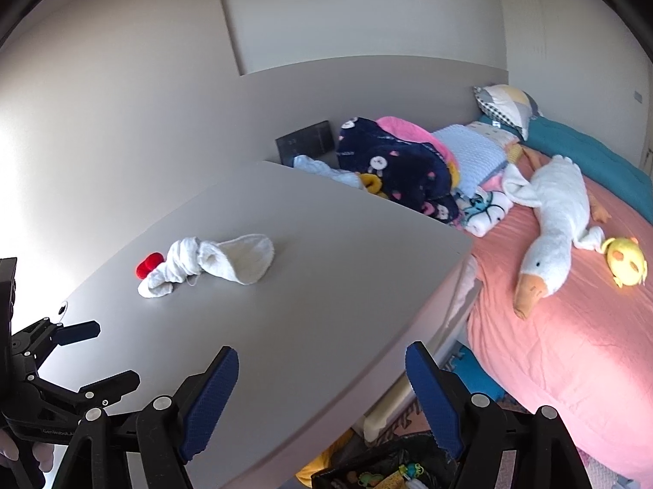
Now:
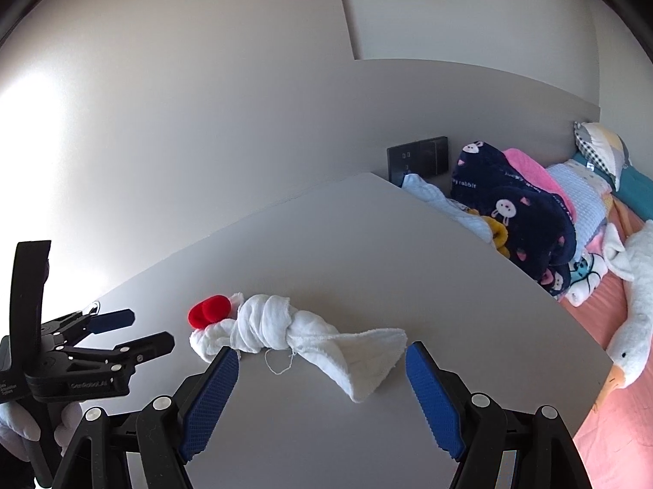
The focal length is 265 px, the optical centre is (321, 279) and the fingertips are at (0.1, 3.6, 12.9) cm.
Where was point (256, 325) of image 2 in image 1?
[178, 257]
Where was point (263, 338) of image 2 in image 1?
[183, 266]
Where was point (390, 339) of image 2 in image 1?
[260, 244]
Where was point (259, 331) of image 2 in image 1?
[180, 260]
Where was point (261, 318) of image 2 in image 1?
[181, 252]
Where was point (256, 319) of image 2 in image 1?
[178, 254]
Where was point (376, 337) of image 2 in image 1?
[248, 242]
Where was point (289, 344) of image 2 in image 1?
[199, 264]
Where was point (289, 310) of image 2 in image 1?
[196, 242]
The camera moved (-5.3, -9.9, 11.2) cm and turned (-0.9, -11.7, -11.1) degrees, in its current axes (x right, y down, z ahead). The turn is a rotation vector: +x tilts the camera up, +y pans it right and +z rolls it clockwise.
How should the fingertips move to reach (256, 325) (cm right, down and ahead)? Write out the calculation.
Same point in image 1: (178, 257)
Lens distortion: too large to triangulate
Depth by eye: about 21.2 cm
Right of the camera: about -5.4 cm
Down from the camera: about 3.7 cm
Offset = (right, down, depth) - fingertips = (-5.4, 3.7, 21.2) - (0.1, 3.6, 12.9) = (-5.5, 0.1, 8.3) cm
Between the fingers? no
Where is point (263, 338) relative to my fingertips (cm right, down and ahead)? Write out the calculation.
Same point in image 1: (183, 266)
Lens distortion: too large to triangulate
Depth by eye: about 21.6 cm
Right of the camera: about -4.9 cm
Down from the camera: about 5.0 cm
Offset = (right, down, depth) - fingertips = (-4.9, 5.0, 21.6) - (0.1, 3.6, 12.9) = (-5.0, 1.4, 8.7) cm
Between the fingers? no
